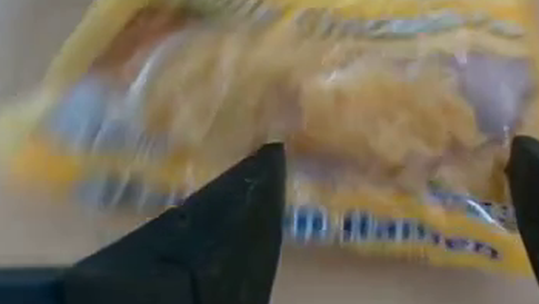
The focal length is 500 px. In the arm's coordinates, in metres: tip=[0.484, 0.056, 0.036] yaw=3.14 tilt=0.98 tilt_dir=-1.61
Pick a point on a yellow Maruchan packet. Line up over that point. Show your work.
Yellow Maruchan packet: pixel (345, 43)
Spot straight below the gripper: (381, 207)
Offset right in the image ≈ -0.010 m
Offset up in the image ≈ 0.040 m
Image right, in the arm's axes = (cos(yaw), sin(yaw)) = (cos(3.14), sin(3.14)) = (-1.000, 0.002)
Image up, in the arm's axes = (-sin(yaw), cos(yaw)) = (-0.002, -1.000)
Move = offset right × image right + offset up × image up = -0.010 × (-1.000, 0.002) + 0.040 × (-0.002, -1.000) = (0.010, -0.040) m
Target = tip + move = (0.484, 0.056) + (0.010, -0.040) = (0.494, 0.016) m
Length of the move = √(0.010² + (-0.040)²) = 0.041 m
Already lined up (within 0.02 m)? 0.041 ≥ 0.02, so no
